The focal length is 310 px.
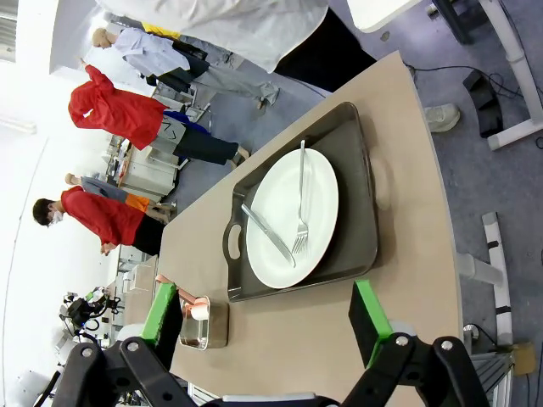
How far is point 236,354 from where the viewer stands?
609 mm

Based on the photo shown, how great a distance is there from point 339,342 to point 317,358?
0.052m

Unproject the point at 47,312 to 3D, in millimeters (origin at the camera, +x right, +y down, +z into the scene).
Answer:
(-3203, 1473, 3377)

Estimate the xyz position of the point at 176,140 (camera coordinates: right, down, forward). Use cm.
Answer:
(-79.0, -57.2, 242.0)

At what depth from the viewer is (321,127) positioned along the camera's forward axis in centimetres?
54.5

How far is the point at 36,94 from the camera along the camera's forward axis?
366.1 cm

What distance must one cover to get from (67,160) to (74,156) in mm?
149

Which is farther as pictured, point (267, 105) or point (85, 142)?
point (85, 142)

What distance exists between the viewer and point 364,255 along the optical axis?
0.413 meters

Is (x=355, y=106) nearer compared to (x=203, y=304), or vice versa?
(x=355, y=106)

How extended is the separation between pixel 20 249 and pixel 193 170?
291.3cm

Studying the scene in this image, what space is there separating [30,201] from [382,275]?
5.057m

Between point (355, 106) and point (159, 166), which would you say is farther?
point (159, 166)

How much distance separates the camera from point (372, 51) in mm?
1662

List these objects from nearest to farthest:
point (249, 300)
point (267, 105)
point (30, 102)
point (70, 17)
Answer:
point (249, 300) → point (267, 105) → point (70, 17) → point (30, 102)

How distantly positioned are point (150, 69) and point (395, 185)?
229.5 centimetres

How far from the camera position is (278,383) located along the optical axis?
483 mm

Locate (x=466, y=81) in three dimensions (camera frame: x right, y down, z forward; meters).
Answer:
(0.846, -0.557, 1.071)

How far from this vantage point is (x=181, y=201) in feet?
14.076

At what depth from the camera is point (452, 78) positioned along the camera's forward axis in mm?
1156

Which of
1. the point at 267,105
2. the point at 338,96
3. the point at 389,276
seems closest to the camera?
the point at 389,276

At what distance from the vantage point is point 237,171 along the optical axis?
0.826 metres

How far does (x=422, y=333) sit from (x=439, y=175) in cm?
19.7
